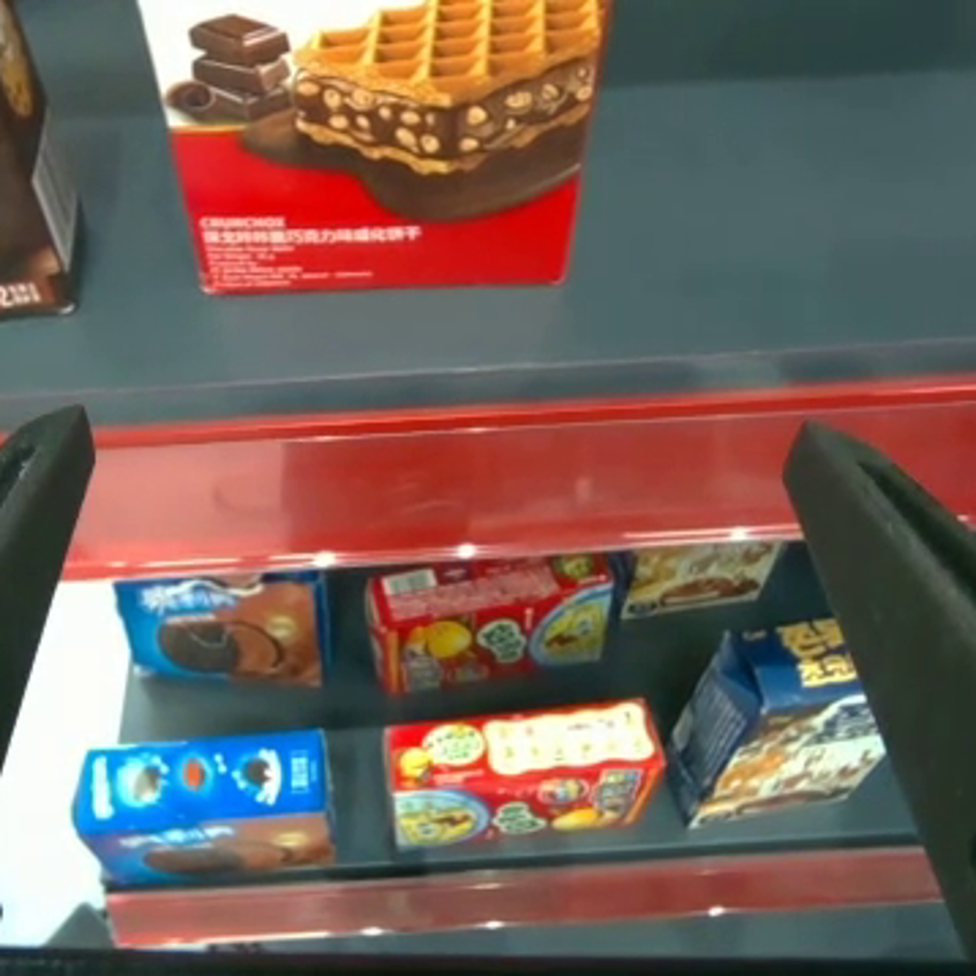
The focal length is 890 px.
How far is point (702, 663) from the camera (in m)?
0.537
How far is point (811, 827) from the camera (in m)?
0.472
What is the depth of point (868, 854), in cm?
46.7
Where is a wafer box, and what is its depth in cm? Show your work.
Pixel: (377, 113)
Edge pixels: (173, 144), (584, 144)
Apparent span = 584 - 173 = 411 px
Physical span: about 8.8 cm
Depth = focal length * physical span / apparent span = 890 * 8.8 / 411 = 19.1 cm
